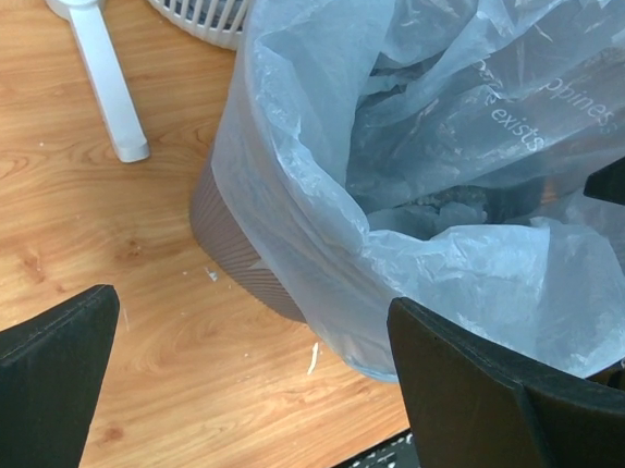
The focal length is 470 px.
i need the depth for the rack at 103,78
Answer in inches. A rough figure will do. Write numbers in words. Eighteen inches.
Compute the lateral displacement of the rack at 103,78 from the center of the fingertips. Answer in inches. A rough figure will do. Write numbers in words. Left: six inches.
